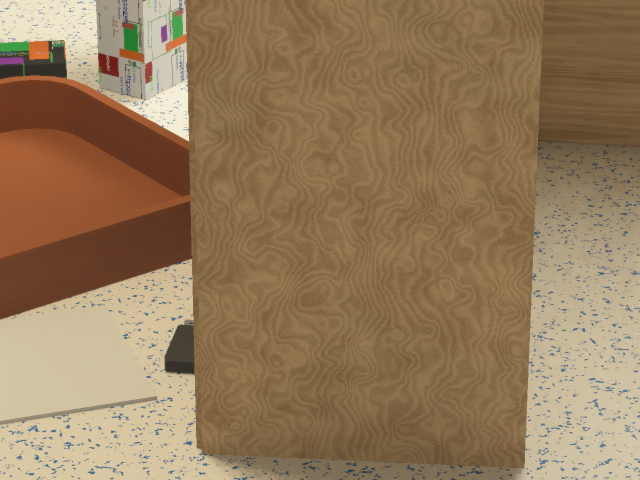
> what's the real distance the spot at pixel 53,461 to the spot at pixel 174,185
A) 2 ft B) 4 ft C) 1 ft
C) 1 ft
> what's the real distance the spot at pixel 2,252 to the spot at pixel 59,53
No need to be exact.
1 ft.
> From the camera's point of view, which is nearer: the spot at pixel 174,185 or the spot at pixel 198,238?
A) the spot at pixel 198,238 B) the spot at pixel 174,185
A) the spot at pixel 198,238
